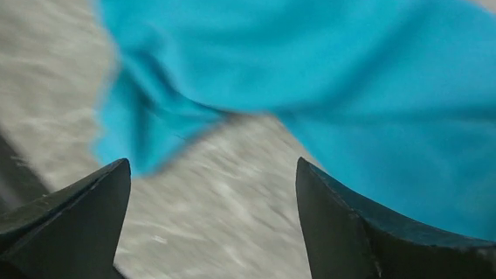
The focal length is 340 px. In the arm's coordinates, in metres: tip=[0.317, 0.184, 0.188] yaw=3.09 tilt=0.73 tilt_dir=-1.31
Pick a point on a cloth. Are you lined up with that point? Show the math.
Cloth: at (246, 15)
Going straight down, the gripper lands at: (271, 110)
Gap right in the picture ≈ -0.018 m
Gap up in the picture ≈ 0.082 m
Picture right, in the arm's axes = (cos(yaw), sin(yaw)) = (cos(3.09), sin(3.09)) = (-0.999, 0.052)
Picture up, in the arm's axes = (-sin(yaw), cos(yaw)) = (-0.052, -0.999)
Move = gap right × picture right + gap up × picture up = -0.018 × (-0.999, 0.052) + 0.082 × (-0.052, -0.999) = (0.014, -0.083) m
Goal = tip + move = (0.317, 0.184) + (0.014, -0.083) = (0.331, 0.101) m
Length of the move = √(0.014² + (-0.083)²) = 0.084 m
Lined up (within 0.02 m)? 0.084 ≥ 0.02, so no
